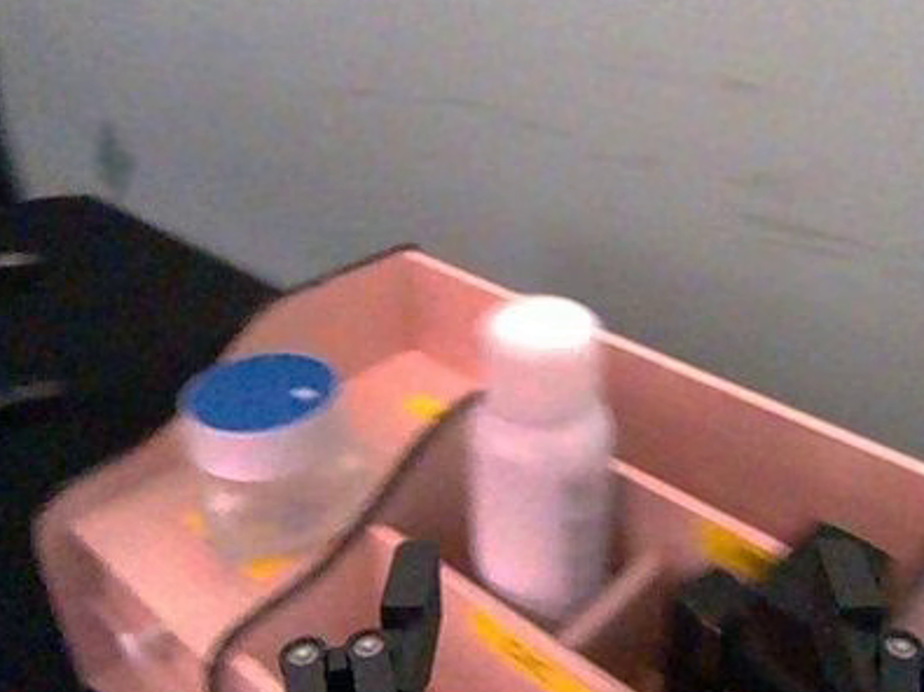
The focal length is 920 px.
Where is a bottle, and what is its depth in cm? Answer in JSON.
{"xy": [539, 424], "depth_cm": 26.6}
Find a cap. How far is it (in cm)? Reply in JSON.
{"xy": [539, 342], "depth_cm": 25.8}
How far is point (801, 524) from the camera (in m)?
0.34
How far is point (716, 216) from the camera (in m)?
0.43
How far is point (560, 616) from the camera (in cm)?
29.3
